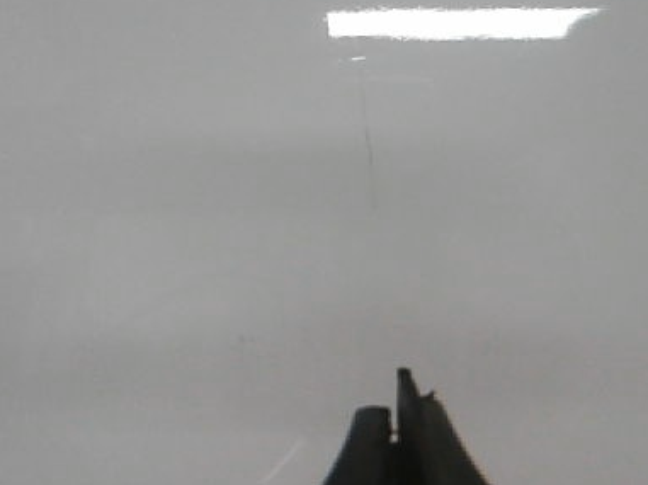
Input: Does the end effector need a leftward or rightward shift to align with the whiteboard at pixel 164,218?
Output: left
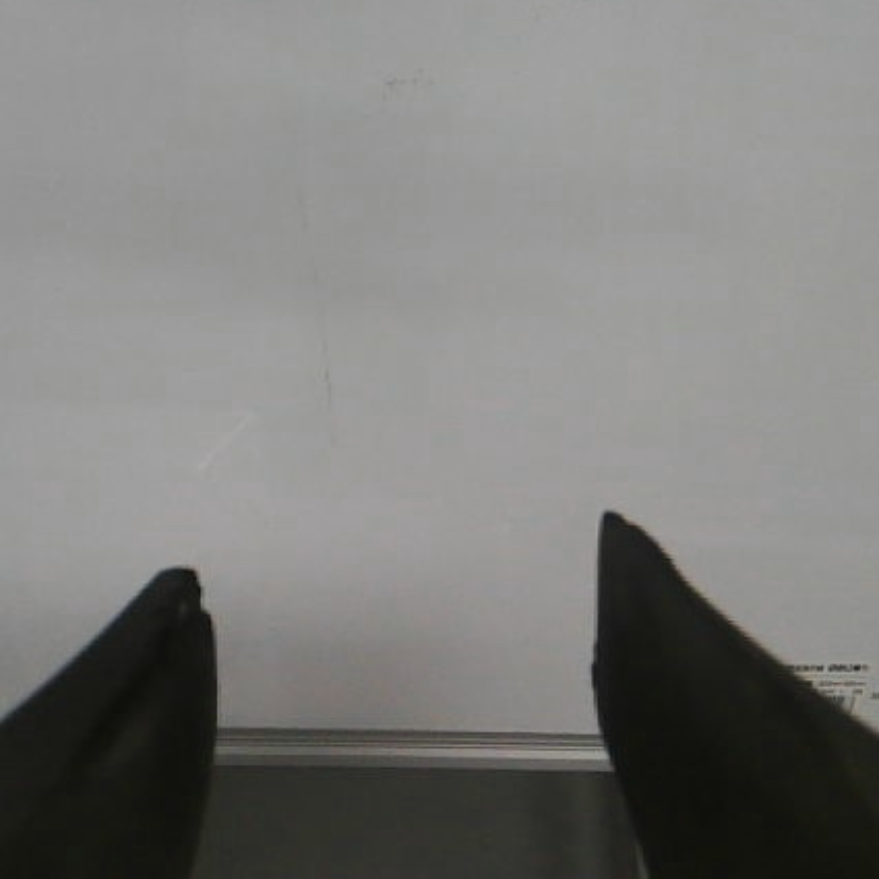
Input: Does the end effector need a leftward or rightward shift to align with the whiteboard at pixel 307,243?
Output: left
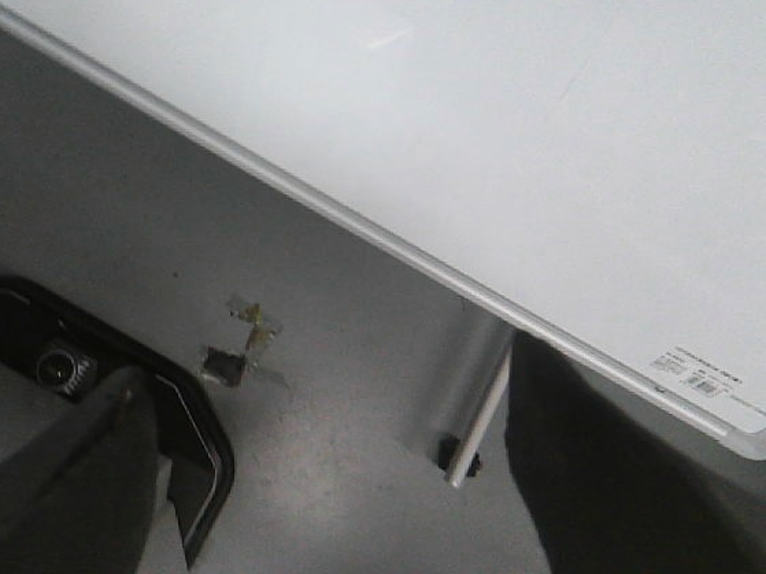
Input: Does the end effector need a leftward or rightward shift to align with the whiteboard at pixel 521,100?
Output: right
